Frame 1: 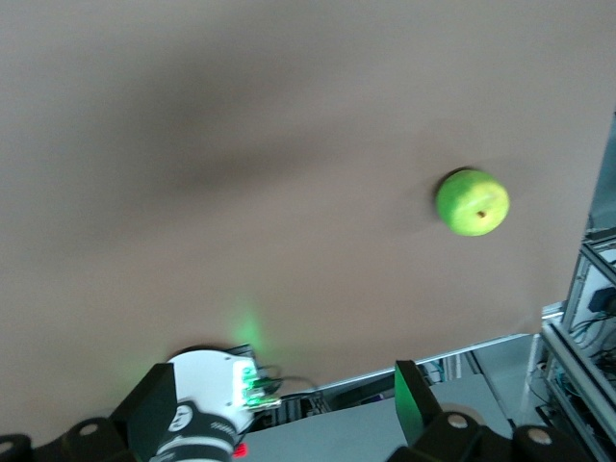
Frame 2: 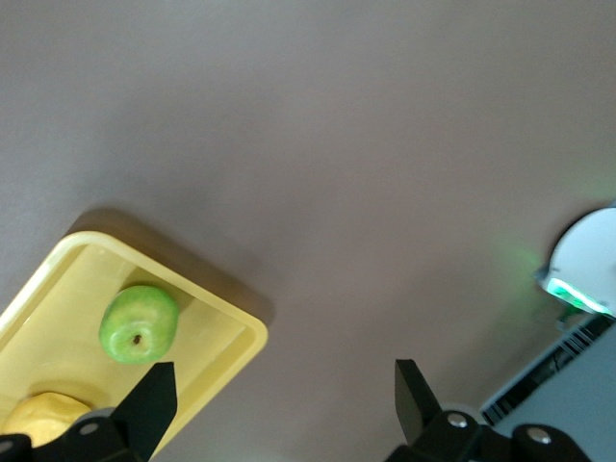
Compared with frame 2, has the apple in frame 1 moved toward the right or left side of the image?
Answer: right
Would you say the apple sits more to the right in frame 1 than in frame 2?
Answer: yes
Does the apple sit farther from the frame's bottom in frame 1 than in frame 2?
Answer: yes
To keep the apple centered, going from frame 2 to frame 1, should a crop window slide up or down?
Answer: up
